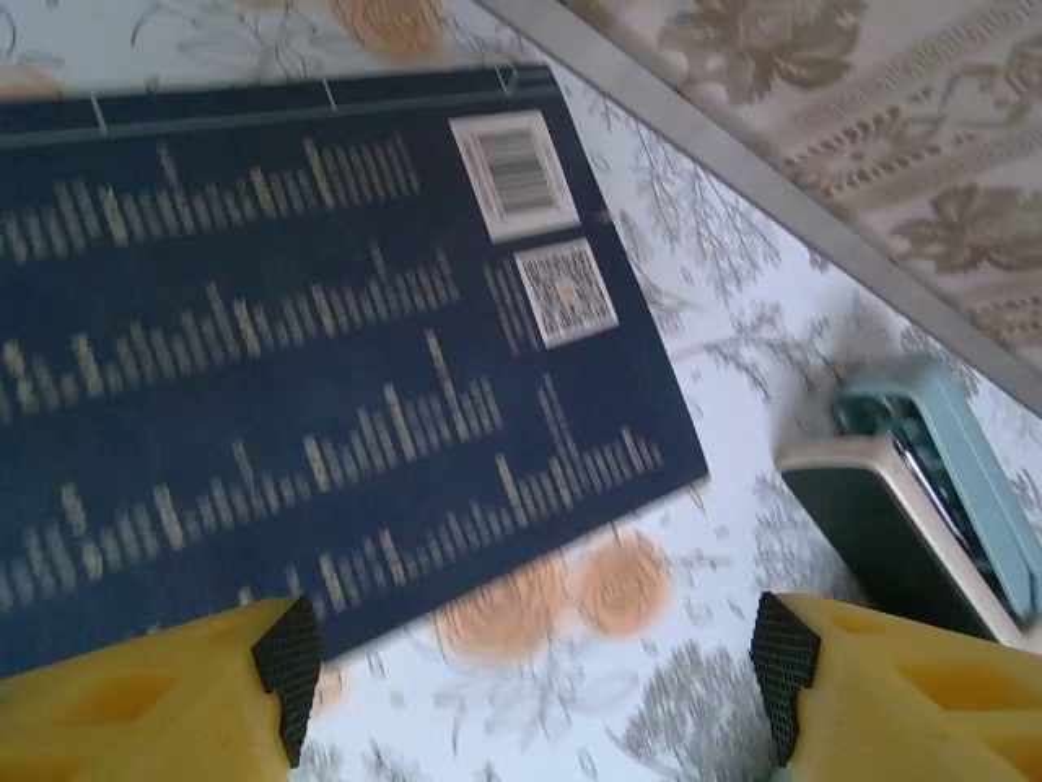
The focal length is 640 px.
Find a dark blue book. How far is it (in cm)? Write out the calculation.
Position in the image: (334, 354)
Edge pixels: (319, 83), (358, 643)
Size in pixels = √((358 - 319)² + (643 - 83)²) = 561 px
Physical size ≈ 13.2 cm
Depth = focal length · physical size / size in pixels = 640 · 13.2 / 561 = 15.1 cm
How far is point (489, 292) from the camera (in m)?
0.164
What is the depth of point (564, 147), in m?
0.182
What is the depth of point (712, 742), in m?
0.202
